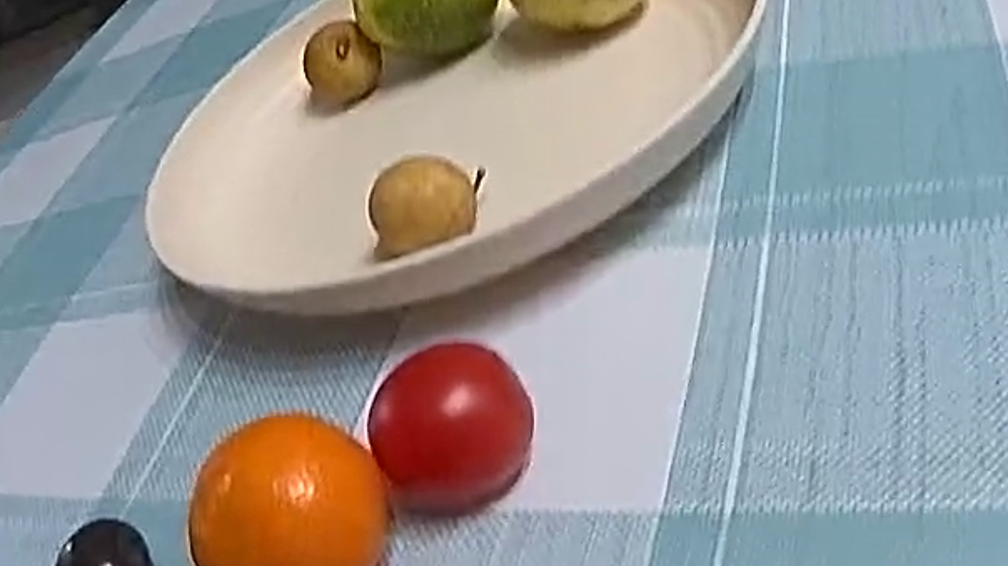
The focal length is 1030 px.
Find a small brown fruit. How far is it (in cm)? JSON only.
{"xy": [426, 202], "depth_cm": 24.6}
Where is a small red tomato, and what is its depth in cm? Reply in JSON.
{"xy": [453, 413], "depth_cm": 18.9}
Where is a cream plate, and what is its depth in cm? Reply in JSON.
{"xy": [574, 127], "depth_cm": 27.4}
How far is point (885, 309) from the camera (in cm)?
18.7
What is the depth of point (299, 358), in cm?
26.5
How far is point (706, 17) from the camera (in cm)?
27.8
